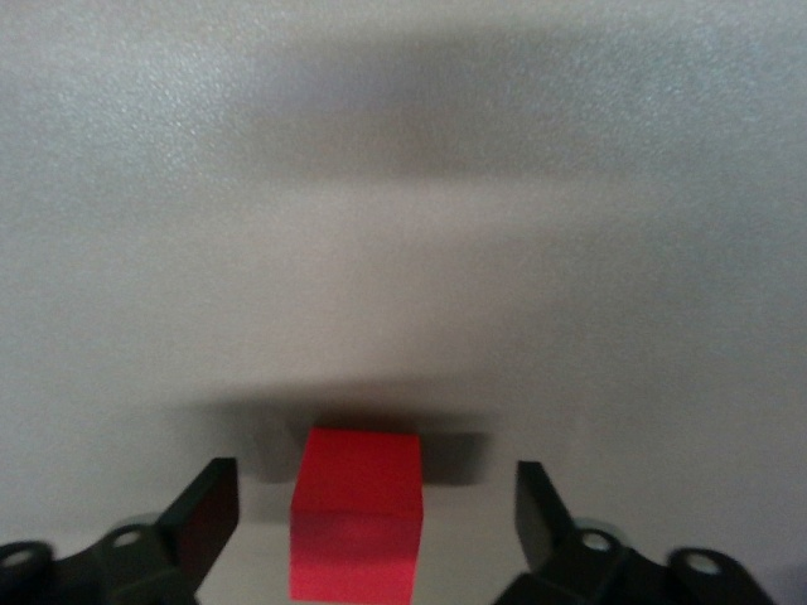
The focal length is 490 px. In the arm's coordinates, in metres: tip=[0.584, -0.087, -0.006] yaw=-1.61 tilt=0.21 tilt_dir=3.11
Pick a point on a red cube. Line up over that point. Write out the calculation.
Red cube: pixel (356, 530)
Going straight down, the gripper lands at: (376, 492)
Error right in the picture ≈ -0.003 m
Error up in the picture ≈ 0.015 m (measured parallel to the ground, though from here the point appears below the landing spot)
Picture right, in the arm's axes = (cos(yaw), sin(yaw)) = (cos(-1.61), sin(-1.61)) = (-0.039, -0.999)
Picture up, in the arm's axes = (-sin(yaw), cos(yaw)) = (0.999, -0.039)
Move = error right · picture right + error up · picture up = -0.003 · (-0.039, -0.999) + 0.015 · (0.999, -0.039) = (0.015, 0.002) m
Goal = tip + move = (0.584, -0.087) + (0.015, 0.002) = (0.599, -0.085) m
Length of the move = √(0.015² + 0.002²) = 0.015 m
Lined up already (within 0.02 m)? 0.015 < 0.02, so yes
